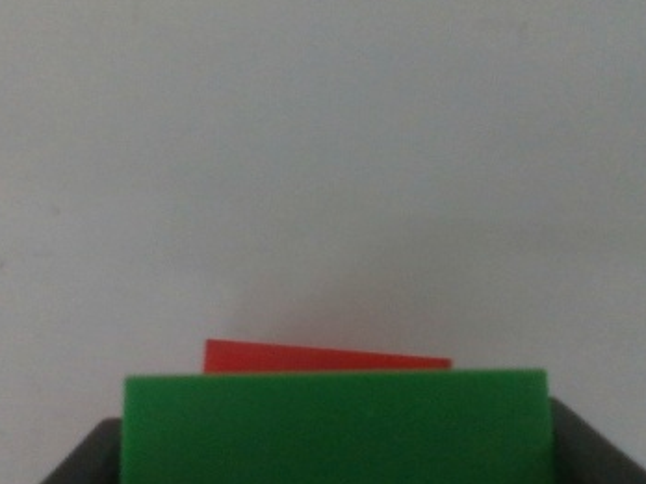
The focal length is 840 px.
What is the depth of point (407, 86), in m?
0.24
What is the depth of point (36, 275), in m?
0.22
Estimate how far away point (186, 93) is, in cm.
23.8
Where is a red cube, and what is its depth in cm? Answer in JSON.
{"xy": [325, 358], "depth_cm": 21.3}
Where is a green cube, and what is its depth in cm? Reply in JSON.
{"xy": [335, 481], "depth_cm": 10.0}
